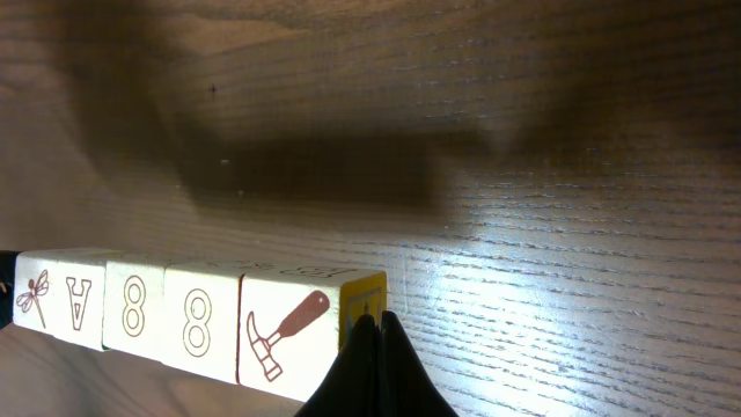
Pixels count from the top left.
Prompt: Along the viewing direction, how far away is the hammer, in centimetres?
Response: 9.4 cm from the camera.

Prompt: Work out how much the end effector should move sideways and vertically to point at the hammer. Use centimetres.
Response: 1.3 cm to the left and 0.9 cm up, roughly.

